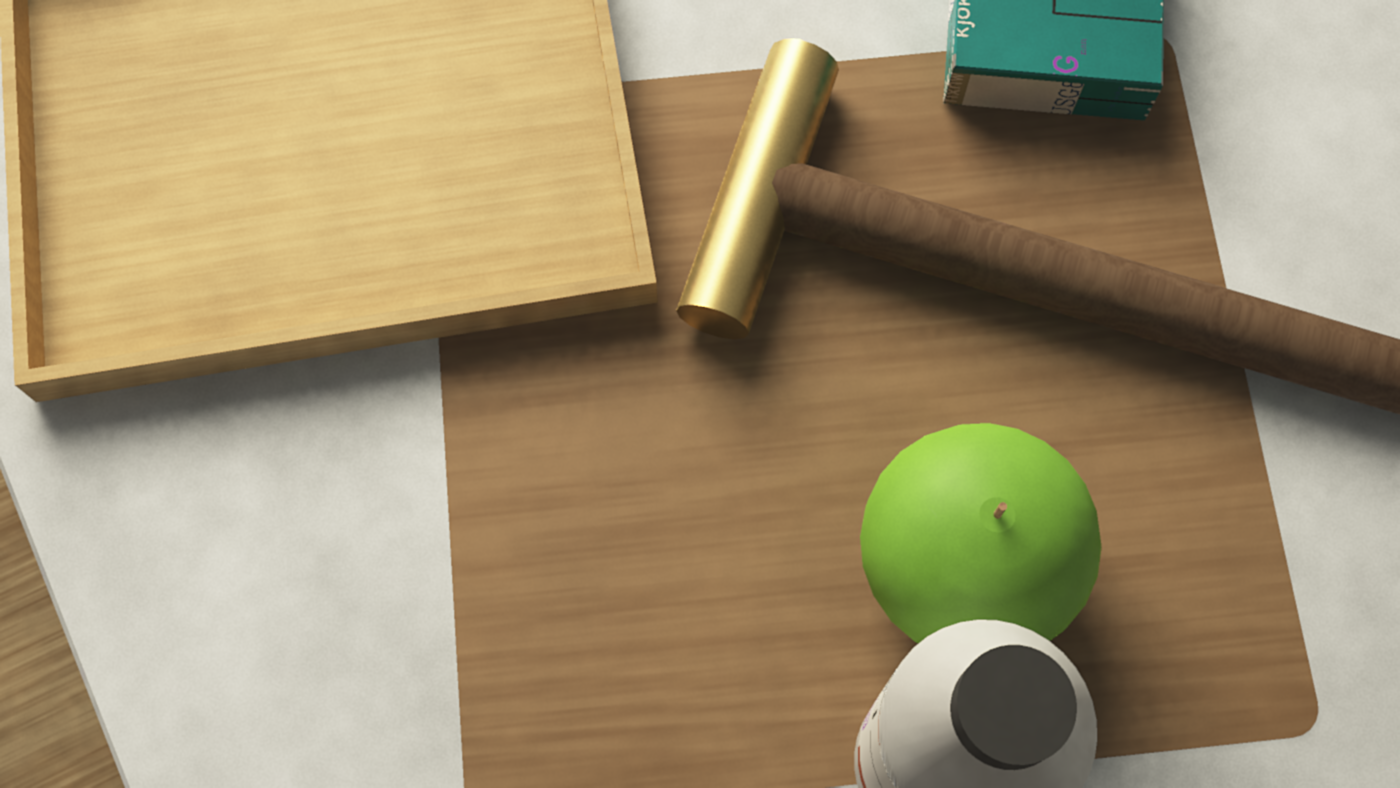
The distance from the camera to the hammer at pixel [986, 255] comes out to 58.1 cm.
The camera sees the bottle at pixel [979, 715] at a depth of 41.5 cm.
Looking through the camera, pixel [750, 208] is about 58.5 cm away.
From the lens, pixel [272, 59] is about 63.1 cm away.
